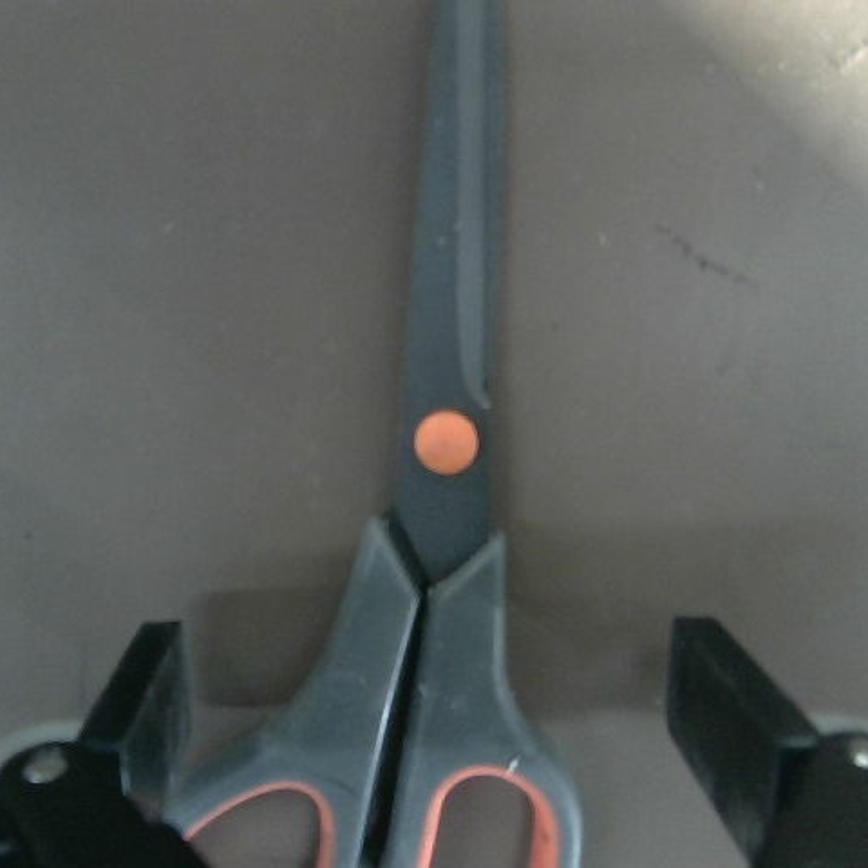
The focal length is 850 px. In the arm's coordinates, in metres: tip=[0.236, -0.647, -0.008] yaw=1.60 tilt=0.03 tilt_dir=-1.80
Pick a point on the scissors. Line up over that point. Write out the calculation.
Scissors: pixel (402, 713)
Spot straight below the gripper: (428, 637)
Error right in the image ≈ -0.004 m
Error up in the image ≈ -0.005 m
Image right, in the arm's axes = (cos(yaw), sin(yaw)) = (cos(1.60), sin(1.60)) = (-0.029, 1.000)
Image up, in the arm's axes = (-sin(yaw), cos(yaw)) = (-1.000, -0.029)
Move = error right × image right + error up × image up = -0.004 × (-0.029, 1.000) + (-0.005) × (-1.000, -0.029) = (0.005, -0.004) m
Target = tip + move = (0.236, -0.647) + (0.005, -0.004) = (0.241, -0.651) m
Length of the move = √(0.005² + (-0.004)²) = 0.006 m
Already lined up (within 0.02 m)? 0.006 < 0.02, so yes
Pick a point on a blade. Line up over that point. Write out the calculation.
Blade: pixel (443, 507)
Spot straight below the gripper: (428, 637)
Error right in the image ≈ 0.003 m
Error up in the image ≈ 0.031 m
Image right, in the arm's axes = (cos(yaw), sin(yaw)) = (cos(1.60), sin(1.60)) = (-0.029, 1.000)
Image up, in the arm's axes = (-sin(yaw), cos(yaw)) = (-1.000, -0.029)
Move = error right × image right + error up × image up = 0.003 × (-0.029, 1.000) + 0.031 × (-1.000, -0.029) = (-0.031, 0.002) m
Target = tip + move = (0.236, -0.647) + (-0.031, 0.002) = (0.205, -0.645) m
Length of the move = √((-0.031)² + 0.002²) = 0.031 m
Already lined up (within 0.02 m)? 0.031 ≥ 0.02, so no
